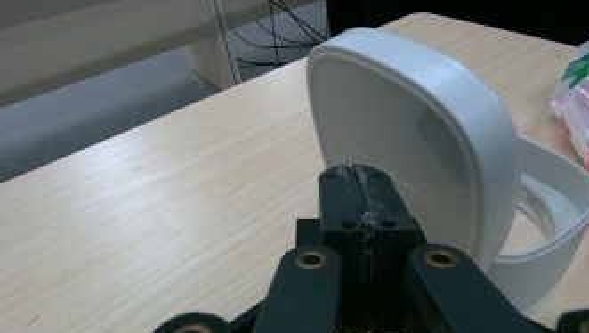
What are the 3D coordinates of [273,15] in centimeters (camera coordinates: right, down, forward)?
(-9.4, -68.4, 175.9)

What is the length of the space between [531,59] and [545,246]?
41.0 centimetres

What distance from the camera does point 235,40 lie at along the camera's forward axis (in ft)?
6.617

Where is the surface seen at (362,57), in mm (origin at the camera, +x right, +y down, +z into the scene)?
(17, -27, 95)

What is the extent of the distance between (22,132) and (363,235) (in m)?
2.382

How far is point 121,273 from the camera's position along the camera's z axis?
0.287 meters

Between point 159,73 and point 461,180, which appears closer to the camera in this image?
point 461,180

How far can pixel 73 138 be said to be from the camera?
1.906m

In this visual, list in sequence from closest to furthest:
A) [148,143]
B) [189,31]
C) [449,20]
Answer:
[148,143]
[449,20]
[189,31]

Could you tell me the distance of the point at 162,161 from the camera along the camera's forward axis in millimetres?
396

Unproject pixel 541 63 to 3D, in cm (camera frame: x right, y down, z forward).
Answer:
(29.3, -12.2, 43.7)

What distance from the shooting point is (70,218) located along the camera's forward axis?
346mm

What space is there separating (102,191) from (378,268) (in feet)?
1.147

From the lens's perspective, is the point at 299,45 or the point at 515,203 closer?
the point at 515,203

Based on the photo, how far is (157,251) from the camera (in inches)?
11.74

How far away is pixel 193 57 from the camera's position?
217.7cm

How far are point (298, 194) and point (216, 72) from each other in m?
1.729

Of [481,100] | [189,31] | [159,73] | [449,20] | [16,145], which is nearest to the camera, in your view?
[481,100]

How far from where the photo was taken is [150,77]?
2.327 meters

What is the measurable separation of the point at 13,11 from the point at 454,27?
1.424 meters

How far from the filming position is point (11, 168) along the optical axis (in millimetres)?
1752

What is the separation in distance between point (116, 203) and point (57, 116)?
6.847ft

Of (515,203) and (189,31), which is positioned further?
(189,31)
